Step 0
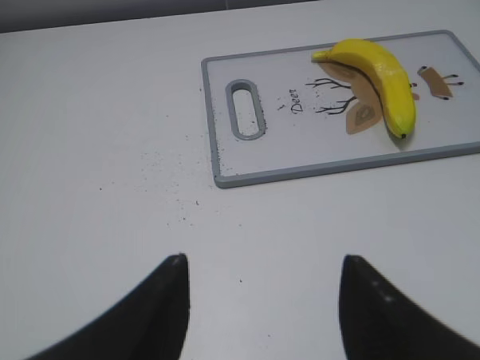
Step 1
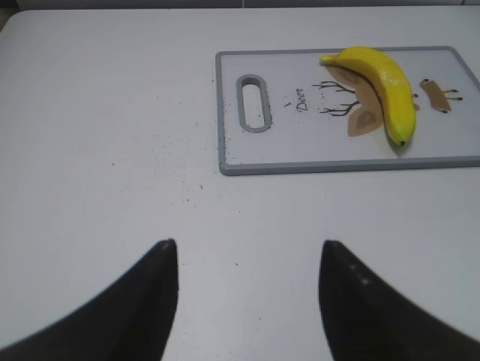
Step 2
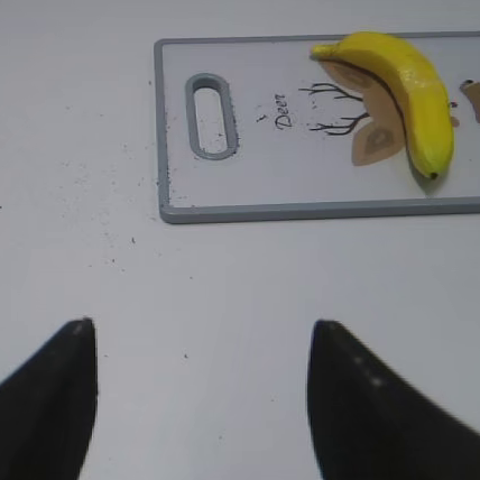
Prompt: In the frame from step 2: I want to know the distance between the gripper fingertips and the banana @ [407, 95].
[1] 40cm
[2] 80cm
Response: [1]

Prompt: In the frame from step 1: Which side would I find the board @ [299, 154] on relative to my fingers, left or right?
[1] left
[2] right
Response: [2]

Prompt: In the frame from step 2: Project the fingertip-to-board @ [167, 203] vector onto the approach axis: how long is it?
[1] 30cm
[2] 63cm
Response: [1]

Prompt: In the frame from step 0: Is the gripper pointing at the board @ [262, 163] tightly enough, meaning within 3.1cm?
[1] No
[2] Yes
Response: [1]

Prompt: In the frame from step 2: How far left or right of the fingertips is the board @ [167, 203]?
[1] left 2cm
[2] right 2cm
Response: [1]

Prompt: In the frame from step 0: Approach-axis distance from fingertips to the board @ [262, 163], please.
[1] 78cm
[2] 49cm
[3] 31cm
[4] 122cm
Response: [3]

